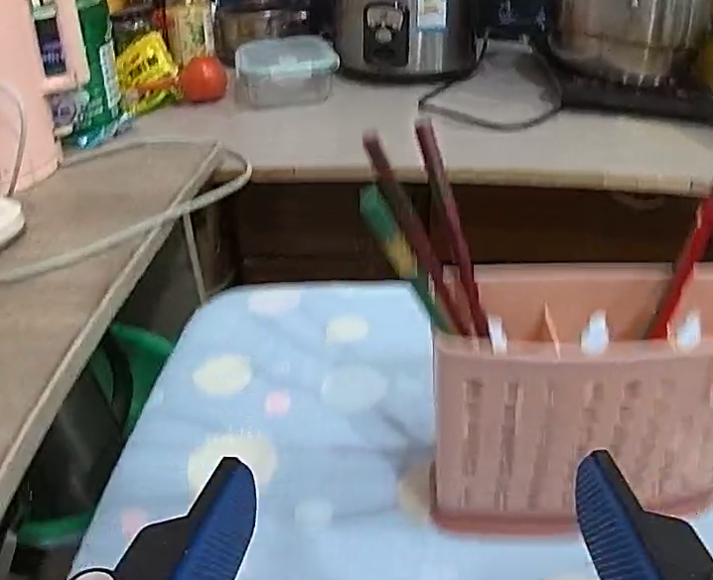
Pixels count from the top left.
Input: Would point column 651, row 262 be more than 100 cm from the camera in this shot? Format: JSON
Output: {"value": false}
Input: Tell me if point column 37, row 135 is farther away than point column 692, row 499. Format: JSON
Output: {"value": true}
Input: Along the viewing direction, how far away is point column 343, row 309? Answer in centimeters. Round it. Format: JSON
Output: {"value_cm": 54}
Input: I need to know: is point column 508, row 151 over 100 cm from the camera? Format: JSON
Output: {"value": false}
